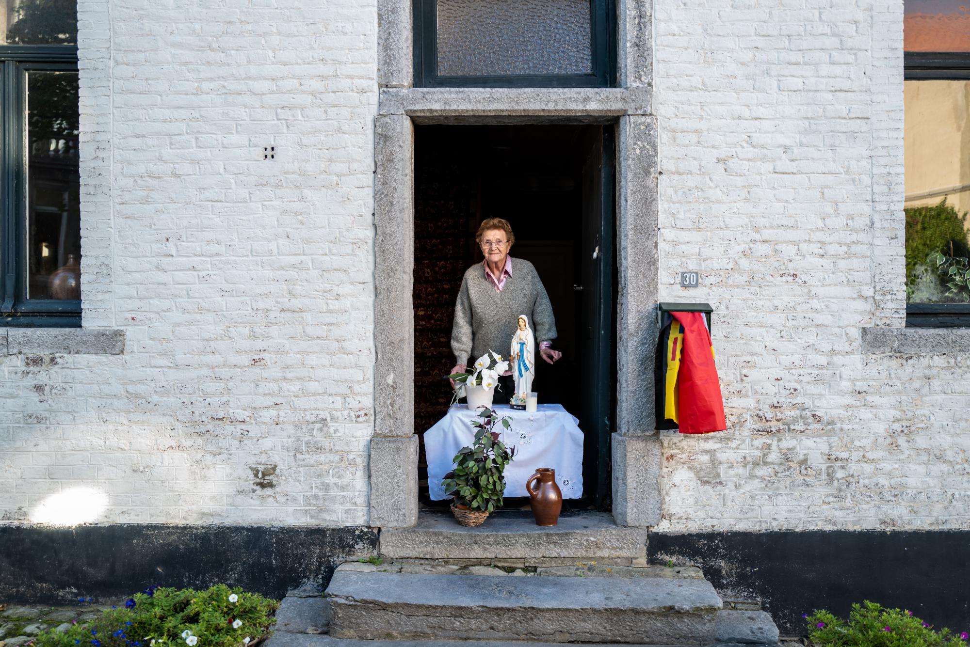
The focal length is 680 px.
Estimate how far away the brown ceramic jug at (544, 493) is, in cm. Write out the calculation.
Edges: (539, 468), (551, 525)
Actual size ≈ 35.0 cm
Size in the image = √((551 - 539)² + (525 - 468)²) = 58 px
Depth = focal length · actual size / size in the image = 680 · 35.0 / 58 = 410.3 cm
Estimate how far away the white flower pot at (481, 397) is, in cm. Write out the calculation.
Edges: (466, 397), (493, 397)
Actual size ≈ 17.3 cm
Size in the image = 493 - 466 = 27 px
Depth = focal length · actual size / size in the image = 680 · 17.3 / 27 = 435.7 cm
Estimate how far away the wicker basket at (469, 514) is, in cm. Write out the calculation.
Edges: (450, 508), (487, 517)
Actual size ≈ 22.9 cm
Size in the image = √((487 - 450)² + (517 - 508)²) = 38 px
Depth = focal length · actual size / size in the image = 680 · 22.9 / 38 = 409.8 cm
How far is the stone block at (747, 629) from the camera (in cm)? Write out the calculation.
Edges: (716, 627), (778, 629)
Actual size ≈ 33.8 cm
Size in the image = √((778 - 716)² + (629 - 627)²) = 62 px
Depth = focal length · actual size / size in the image = 680 · 33.8 / 62 = 370.7 cm
